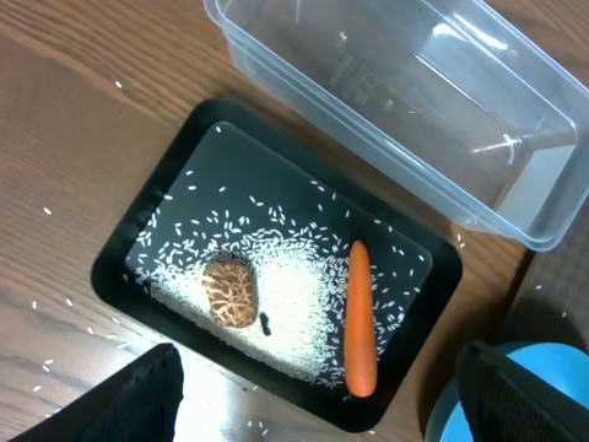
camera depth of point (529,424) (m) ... 0.065
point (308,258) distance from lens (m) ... 0.368
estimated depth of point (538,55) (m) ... 0.293
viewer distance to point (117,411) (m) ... 0.071
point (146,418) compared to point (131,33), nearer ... point (146,418)
